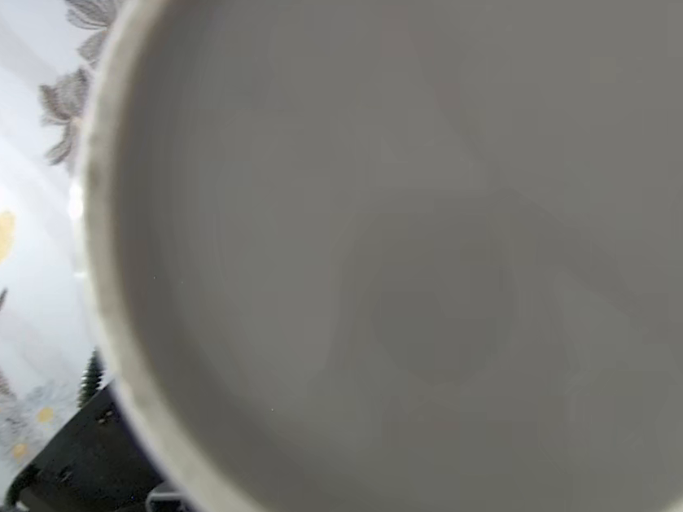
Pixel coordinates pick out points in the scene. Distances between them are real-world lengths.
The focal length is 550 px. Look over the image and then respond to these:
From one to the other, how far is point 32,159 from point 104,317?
0.80m

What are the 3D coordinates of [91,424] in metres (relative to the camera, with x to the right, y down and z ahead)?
(-0.112, 0.072, 0.311)

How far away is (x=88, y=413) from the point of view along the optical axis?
1.027 feet

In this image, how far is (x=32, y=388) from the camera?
786 millimetres

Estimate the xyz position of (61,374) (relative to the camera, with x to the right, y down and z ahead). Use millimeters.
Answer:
(-319, 125, 788)

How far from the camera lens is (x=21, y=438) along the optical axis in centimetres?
78.8

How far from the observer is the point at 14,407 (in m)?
0.79

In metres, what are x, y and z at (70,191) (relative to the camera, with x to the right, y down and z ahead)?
(-0.318, -0.081, 0.777)

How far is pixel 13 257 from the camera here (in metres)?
0.78

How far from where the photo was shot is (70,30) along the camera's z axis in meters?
0.77

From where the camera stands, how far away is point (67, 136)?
0.77 metres

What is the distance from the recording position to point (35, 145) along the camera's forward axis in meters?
0.77

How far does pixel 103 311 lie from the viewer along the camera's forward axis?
2.13 inches
